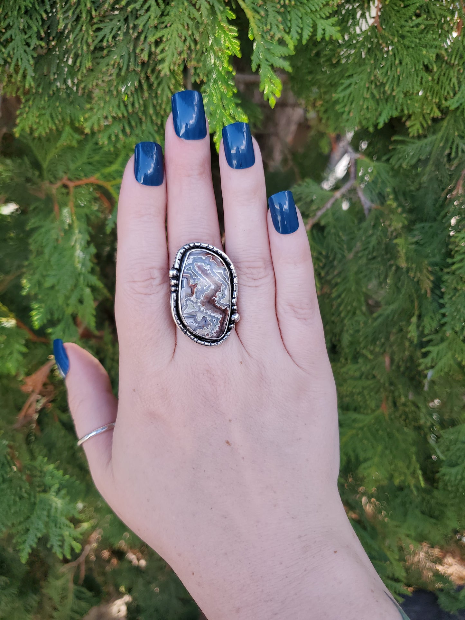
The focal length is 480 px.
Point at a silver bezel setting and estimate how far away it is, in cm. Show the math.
Position in the image: (175, 292)
Edges: (191, 242), (214, 345)
Size in pixels = √((214 − 191)² + (345 − 242)²) = 106 px
True size ≈ 3.8 cm
Depth = focal length × true size / size in pixels = 480 × 3.8 / 106 = 17.2 cm
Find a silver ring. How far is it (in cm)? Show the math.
Position in the image: (204, 294)
Edges: (196, 242), (211, 346)
Size in pixels = √((211 − 196)² + (346 − 242)²) = 105 px
True size ≈ 3.8 cm
Depth = focal length × true size / size in pixels = 480 × 3.8 / 105 = 17.4 cm
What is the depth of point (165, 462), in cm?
17.2
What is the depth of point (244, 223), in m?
0.18
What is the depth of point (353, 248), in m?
0.24
